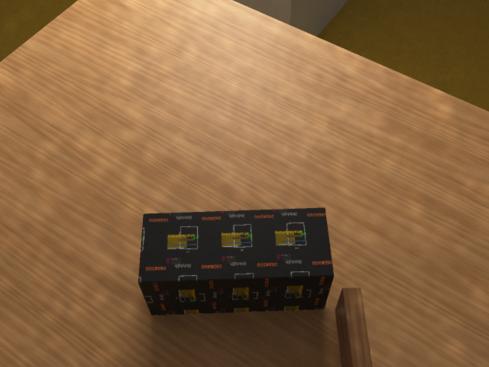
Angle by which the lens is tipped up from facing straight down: 34 degrees
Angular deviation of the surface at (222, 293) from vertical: 0 degrees
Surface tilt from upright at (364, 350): 90 degrees
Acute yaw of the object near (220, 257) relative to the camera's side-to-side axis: 2 degrees
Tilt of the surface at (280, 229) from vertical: 90 degrees
